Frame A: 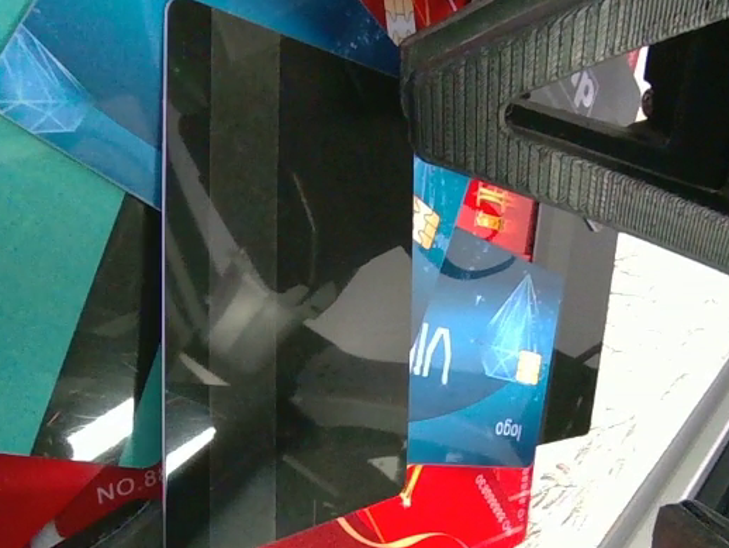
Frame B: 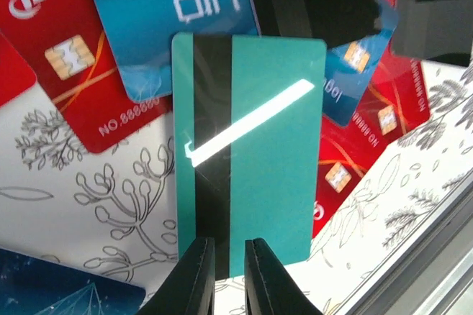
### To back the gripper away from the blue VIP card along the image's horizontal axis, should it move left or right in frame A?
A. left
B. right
A.

